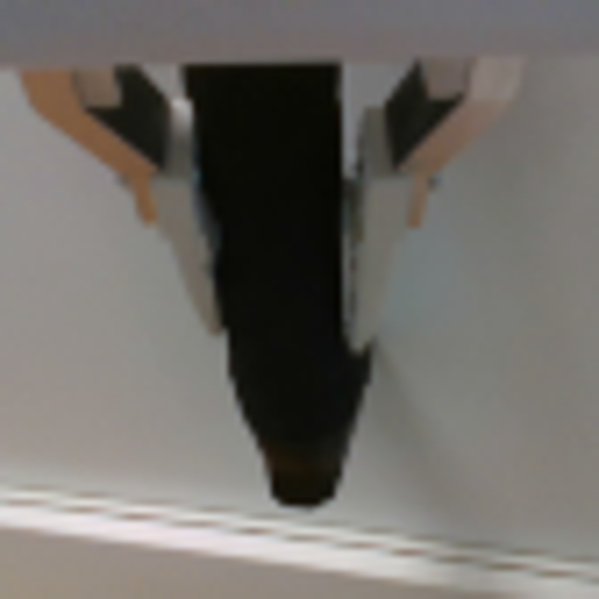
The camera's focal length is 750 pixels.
measured depth of the surface at (x=181, y=402) ... 0.320 m
the surface at (x=431, y=459) distance from lens ... 0.313 m
the surface at (x=188, y=374) z distance from camera ... 0.309 m
the surface at (x=74, y=167) depth ... 0.258 m
